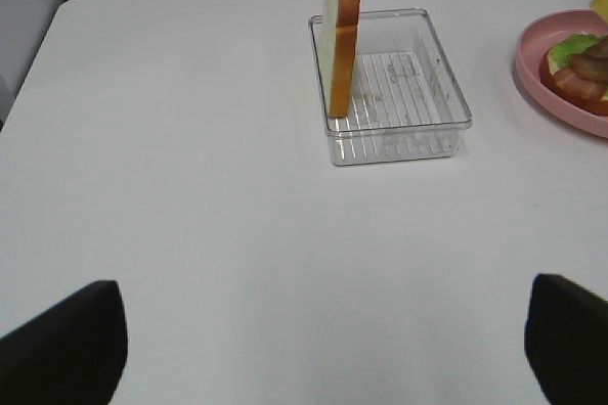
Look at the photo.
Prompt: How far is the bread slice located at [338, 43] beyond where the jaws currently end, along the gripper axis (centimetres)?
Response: Around 37.3 centimeters to go.

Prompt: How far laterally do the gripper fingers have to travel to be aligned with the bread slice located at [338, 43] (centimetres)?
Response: Probably 1.7 centimeters right.

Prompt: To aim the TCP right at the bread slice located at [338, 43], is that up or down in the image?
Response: The gripper should go up.

